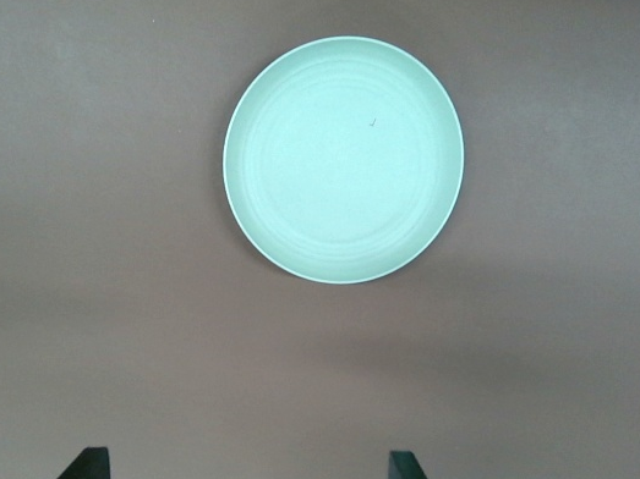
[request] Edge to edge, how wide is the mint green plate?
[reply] ~225 mm
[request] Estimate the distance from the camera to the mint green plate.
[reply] ~456 mm
